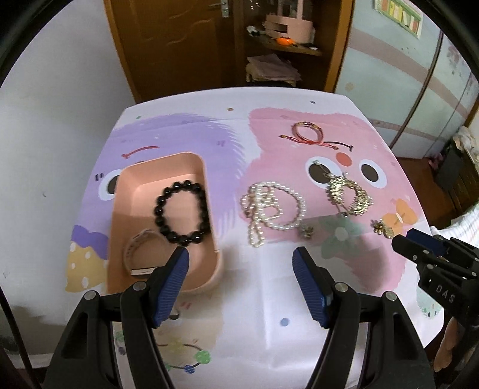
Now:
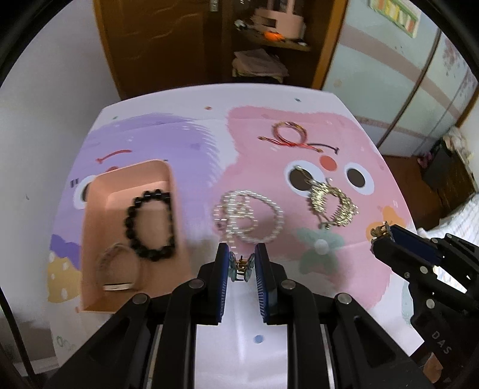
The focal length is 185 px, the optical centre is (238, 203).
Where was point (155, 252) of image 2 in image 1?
[185, 237]
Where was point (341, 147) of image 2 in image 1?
[355, 145]
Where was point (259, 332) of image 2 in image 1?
[286, 315]
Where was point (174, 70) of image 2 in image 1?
[190, 75]
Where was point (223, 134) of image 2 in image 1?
[246, 133]
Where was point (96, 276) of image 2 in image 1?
[124, 262]
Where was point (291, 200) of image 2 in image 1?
[312, 192]
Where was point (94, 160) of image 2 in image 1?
[119, 156]
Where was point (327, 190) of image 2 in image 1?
[344, 183]
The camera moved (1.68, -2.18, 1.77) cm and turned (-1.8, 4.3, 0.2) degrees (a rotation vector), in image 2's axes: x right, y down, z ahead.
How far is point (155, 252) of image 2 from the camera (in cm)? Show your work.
Match in image 1: (185, 237)
Lens distortion: too large to triangulate
Depth by eye ≈ 19.0 cm
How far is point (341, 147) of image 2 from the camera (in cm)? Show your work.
Match in image 1: (355, 145)
Lens distortion: too large to triangulate
Depth by eye ≈ 30.6 cm
